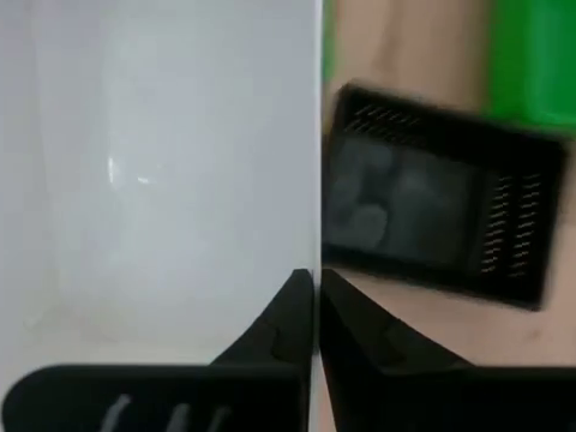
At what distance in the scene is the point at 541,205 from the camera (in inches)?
9.92

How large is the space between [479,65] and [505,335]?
20.7cm

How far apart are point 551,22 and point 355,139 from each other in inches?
7.30

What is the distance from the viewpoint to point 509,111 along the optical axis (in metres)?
0.27

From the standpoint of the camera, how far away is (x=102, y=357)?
0.608 ft

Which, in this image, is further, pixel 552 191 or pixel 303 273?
pixel 552 191

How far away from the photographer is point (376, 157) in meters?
0.29

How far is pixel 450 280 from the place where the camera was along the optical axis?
10.37 inches

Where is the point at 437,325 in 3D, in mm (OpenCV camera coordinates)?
(111, 82, 293)

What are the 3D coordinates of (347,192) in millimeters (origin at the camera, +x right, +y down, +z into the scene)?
(42, -17, 283)

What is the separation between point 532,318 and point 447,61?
207 millimetres

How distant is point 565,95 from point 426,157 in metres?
0.12

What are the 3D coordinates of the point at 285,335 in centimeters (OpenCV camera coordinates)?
(-0.1, 2.1, 6.7)

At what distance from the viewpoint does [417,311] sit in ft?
0.95

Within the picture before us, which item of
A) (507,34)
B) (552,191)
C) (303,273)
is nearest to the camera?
(303,273)

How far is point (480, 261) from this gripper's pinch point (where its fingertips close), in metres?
0.22

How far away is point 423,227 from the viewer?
28.9 cm

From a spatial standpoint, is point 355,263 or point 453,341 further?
point 453,341

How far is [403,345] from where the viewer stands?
65mm

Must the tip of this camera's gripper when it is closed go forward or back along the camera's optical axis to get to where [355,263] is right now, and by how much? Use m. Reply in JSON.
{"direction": "forward", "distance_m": 0.149}

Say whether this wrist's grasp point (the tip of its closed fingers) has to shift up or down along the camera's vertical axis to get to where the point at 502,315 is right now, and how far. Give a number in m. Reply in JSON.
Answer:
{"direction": "down", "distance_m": 0.056}

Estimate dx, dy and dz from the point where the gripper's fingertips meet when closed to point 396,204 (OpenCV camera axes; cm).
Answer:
(7.2, -2.7, 17.9)

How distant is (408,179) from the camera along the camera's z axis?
29.0 cm

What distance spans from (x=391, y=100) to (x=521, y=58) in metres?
0.11

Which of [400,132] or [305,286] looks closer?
[305,286]

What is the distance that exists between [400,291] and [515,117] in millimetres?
142

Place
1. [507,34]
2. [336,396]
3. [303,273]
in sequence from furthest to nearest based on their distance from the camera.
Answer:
[507,34] → [303,273] → [336,396]
